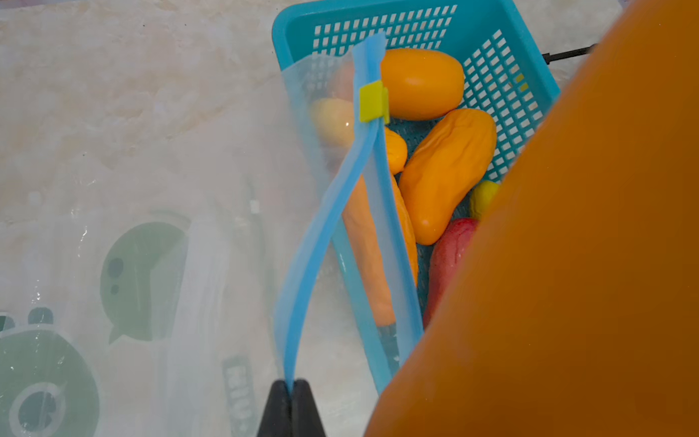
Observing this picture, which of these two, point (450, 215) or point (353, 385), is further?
point (450, 215)

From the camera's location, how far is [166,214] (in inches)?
12.74

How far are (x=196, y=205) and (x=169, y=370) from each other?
15.1cm

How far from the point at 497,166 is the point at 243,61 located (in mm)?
318

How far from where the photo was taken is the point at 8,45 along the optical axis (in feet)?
1.022

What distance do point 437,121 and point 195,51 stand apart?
0.984 feet

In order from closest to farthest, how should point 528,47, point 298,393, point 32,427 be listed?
1. point 298,393
2. point 32,427
3. point 528,47

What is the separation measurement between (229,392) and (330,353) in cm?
10.1

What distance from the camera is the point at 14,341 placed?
10.18 inches

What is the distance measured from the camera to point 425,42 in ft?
1.329

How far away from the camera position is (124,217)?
0.310 metres

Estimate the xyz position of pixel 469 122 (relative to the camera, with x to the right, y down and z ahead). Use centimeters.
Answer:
(12.1, -9.4, 37.9)

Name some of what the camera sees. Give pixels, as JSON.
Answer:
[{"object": "clear zip-top bag", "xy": [335, 208]}, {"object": "mango", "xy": [597, 280]}]

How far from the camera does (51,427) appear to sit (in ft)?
0.836

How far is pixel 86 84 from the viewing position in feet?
1.076

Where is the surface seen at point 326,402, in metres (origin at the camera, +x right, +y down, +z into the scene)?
(-0.025, 0.164, 0.329)

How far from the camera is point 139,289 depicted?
300 millimetres

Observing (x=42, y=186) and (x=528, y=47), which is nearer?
(x=42, y=186)
